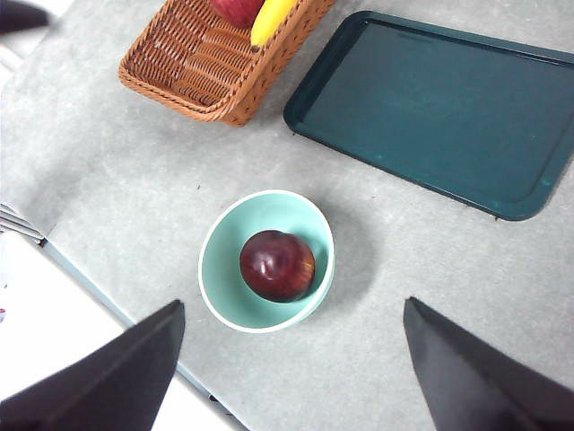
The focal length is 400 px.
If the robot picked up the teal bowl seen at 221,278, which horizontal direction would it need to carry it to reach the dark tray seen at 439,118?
right
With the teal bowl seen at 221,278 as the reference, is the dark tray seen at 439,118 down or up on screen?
up
